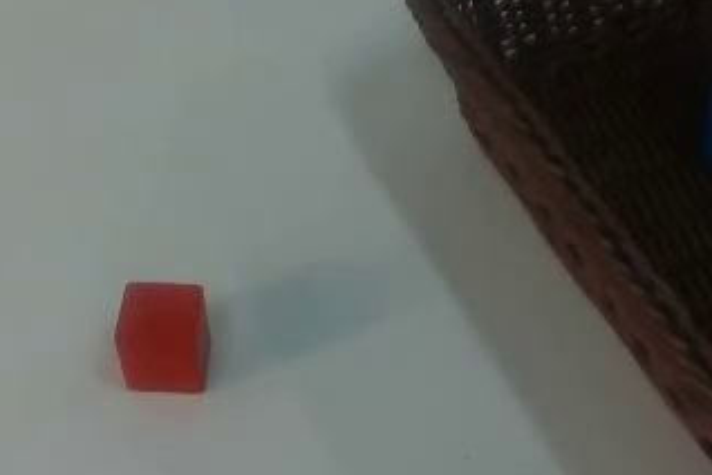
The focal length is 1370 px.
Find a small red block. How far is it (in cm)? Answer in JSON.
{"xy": [162, 337], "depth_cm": 47.8}
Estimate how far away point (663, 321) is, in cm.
42.4
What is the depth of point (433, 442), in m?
0.481
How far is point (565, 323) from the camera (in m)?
0.514
